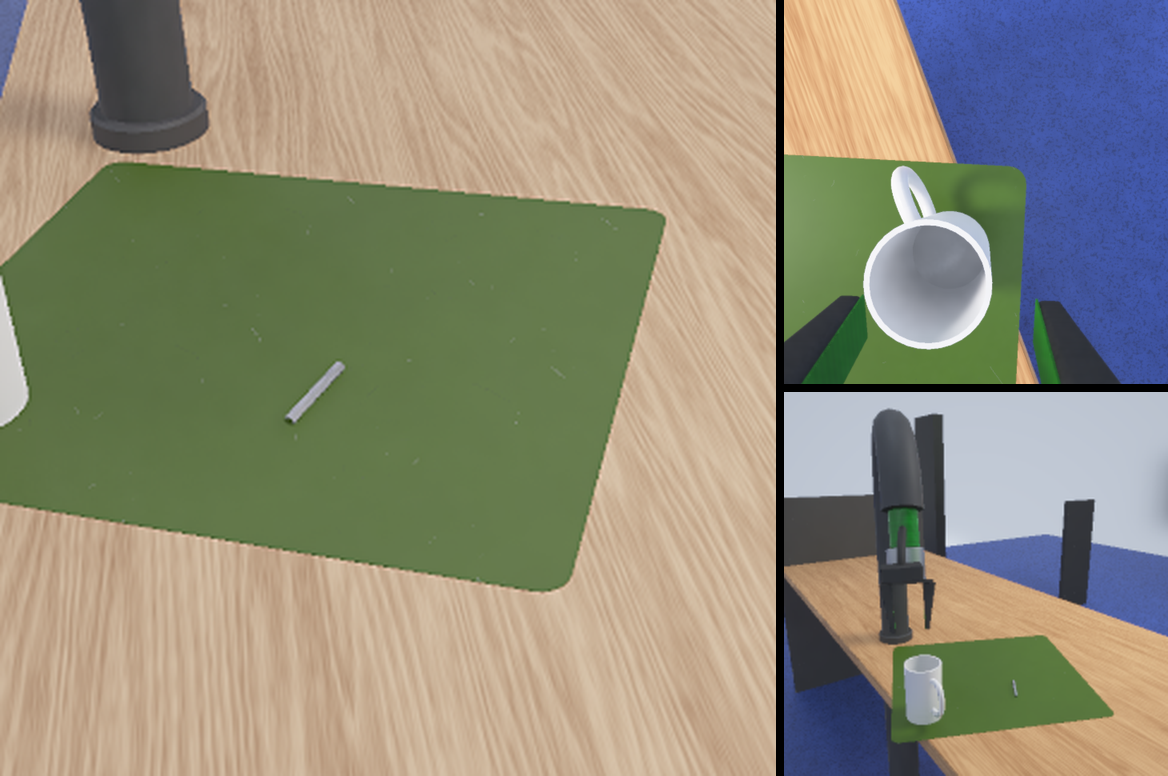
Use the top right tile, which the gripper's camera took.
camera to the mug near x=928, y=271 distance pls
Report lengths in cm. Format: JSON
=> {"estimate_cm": 26.8}
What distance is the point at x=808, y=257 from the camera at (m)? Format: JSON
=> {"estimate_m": 0.276}
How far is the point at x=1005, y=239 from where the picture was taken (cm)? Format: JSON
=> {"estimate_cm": 27.1}
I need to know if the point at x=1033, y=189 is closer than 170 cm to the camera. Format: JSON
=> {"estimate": true}
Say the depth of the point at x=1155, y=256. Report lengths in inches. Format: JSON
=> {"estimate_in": 36.3}
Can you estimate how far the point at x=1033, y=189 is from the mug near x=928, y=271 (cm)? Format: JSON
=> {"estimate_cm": 70.1}
